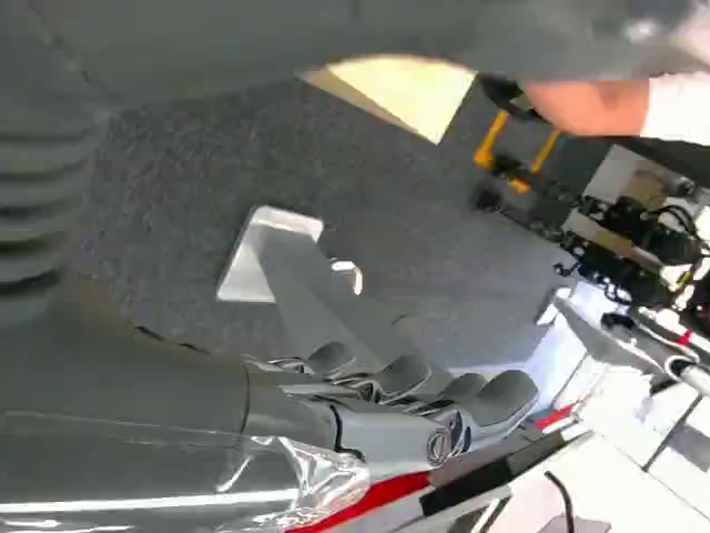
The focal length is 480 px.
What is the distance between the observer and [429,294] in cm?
242.0

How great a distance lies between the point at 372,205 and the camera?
5.892 feet

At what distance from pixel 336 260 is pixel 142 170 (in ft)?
2.596

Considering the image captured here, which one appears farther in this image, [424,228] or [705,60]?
[424,228]

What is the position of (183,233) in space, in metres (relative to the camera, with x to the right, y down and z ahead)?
(-0.468, -0.090, 1.361)

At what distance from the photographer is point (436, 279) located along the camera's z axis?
2.383 metres

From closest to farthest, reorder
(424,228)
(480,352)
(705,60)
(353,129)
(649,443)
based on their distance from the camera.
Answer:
(705,60) < (353,129) < (424,228) < (480,352) < (649,443)

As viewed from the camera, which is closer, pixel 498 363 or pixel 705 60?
pixel 705 60

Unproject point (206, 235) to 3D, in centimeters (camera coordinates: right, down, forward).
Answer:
(-42.0, -8.7, 141.1)

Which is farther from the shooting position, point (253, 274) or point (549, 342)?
point (549, 342)

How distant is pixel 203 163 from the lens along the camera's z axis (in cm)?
129.1

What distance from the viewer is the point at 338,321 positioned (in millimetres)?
1212

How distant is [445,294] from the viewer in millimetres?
2524

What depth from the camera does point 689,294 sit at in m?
1.709

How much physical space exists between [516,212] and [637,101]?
4.866ft

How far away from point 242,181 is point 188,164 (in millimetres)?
167

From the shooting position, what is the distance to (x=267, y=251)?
1.453m

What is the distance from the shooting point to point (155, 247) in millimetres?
1332

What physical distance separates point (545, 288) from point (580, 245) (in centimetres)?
150.8

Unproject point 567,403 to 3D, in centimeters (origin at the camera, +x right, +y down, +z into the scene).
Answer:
(250.5, 161.5, 544.4)

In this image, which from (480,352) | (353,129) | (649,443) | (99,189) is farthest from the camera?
(649,443)

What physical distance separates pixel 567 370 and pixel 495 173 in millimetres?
3750

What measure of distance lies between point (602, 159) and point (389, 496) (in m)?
2.572
